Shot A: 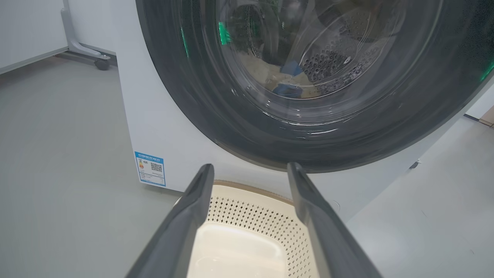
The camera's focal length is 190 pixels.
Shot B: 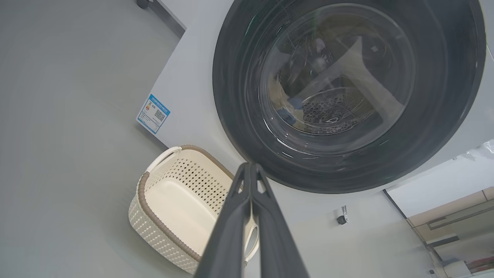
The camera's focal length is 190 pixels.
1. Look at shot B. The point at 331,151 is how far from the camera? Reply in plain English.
Seen from the camera, the point at 331,151 lies at a depth of 39.2cm.
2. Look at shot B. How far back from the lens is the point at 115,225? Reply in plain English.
The camera's distance to the point at 115,225 comes out to 35.1cm.
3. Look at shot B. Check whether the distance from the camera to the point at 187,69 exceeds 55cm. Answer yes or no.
no
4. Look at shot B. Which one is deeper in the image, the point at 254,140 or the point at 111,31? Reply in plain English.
Between the point at 111,31 and the point at 254,140, the object deeper in the scene is the point at 111,31.
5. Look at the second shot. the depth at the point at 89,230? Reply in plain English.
From the lens, the point at 89,230 is about 32.0cm away.
